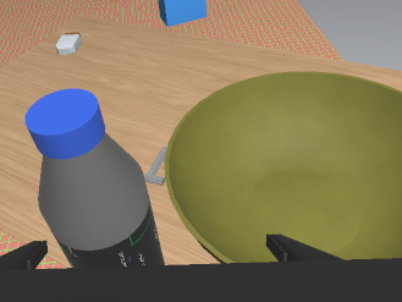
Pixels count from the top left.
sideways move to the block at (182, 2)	Right by 3.8 centimetres
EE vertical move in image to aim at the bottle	Up
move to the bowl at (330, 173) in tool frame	Right by 14.0 centimetres, up by 0.4 centimetres and forward by 14.8 centimetres
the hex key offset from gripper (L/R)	Left by 0.1 centimetres
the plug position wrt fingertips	Left by 11.3 centimetres, up by 14.0 centimetres and forward by 36.8 centimetres
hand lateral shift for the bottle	Left by 2.8 centimetres
